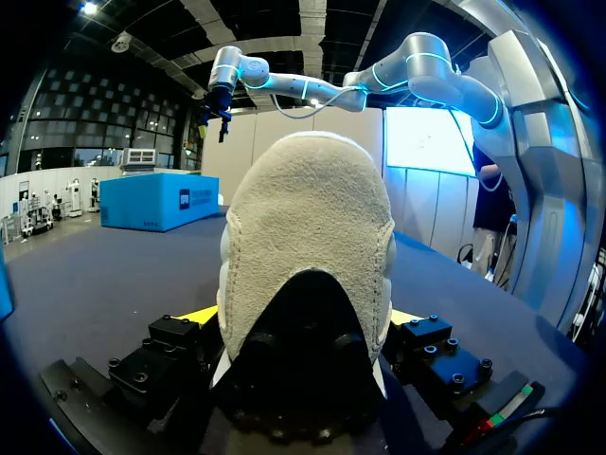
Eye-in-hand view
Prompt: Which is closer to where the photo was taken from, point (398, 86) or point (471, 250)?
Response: point (398, 86)

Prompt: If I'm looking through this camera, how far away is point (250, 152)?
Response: 2.38 m

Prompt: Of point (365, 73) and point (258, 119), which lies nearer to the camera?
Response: point (365, 73)

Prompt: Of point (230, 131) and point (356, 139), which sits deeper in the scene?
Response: point (230, 131)

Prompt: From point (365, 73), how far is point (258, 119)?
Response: 2.14 m

